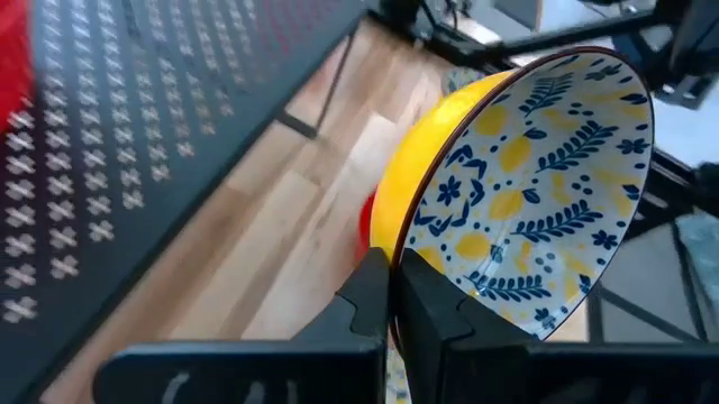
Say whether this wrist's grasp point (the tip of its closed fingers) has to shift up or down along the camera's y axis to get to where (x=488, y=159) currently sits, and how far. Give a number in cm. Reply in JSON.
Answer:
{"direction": "up", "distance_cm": 3.9}

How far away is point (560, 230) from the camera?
16.6cm

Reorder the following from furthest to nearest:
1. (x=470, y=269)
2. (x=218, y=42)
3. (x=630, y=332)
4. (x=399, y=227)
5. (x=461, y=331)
(x=630, y=332) → (x=218, y=42) → (x=470, y=269) → (x=399, y=227) → (x=461, y=331)

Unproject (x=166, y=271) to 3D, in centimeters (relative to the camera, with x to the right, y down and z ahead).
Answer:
(-15.0, 5.1, 27.9)

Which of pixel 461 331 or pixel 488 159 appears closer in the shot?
pixel 461 331

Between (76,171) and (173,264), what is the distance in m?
0.157

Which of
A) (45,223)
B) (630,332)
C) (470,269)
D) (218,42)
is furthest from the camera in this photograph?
(630,332)

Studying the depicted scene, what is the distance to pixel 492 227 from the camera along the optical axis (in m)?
0.170

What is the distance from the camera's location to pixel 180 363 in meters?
0.034

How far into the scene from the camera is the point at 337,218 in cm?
36.0

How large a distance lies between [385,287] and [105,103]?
0.526 feet

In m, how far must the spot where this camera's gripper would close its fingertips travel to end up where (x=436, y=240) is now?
0.052

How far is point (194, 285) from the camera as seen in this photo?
11.05 inches

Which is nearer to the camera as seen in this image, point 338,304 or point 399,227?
point 338,304

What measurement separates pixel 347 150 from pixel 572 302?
11.56 inches

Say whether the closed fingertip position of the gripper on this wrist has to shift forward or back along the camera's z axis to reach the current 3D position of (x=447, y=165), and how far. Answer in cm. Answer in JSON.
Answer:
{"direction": "forward", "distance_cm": 3.8}

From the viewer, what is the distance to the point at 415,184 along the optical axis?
97 millimetres

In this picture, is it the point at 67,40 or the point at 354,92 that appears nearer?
the point at 67,40

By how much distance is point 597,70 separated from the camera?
0.122 m

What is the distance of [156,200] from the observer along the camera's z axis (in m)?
0.148

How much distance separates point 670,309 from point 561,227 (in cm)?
205.9

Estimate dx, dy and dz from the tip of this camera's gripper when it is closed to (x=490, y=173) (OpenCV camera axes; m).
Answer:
(0.047, -0.033, 0.051)

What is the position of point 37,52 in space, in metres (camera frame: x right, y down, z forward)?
(-0.148, -0.070, 0.165)

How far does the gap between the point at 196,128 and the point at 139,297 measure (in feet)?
0.527

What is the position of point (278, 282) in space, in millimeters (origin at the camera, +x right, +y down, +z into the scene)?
(-70, 65, 305)

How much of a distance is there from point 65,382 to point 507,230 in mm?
276

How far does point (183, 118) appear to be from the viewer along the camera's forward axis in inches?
6.82
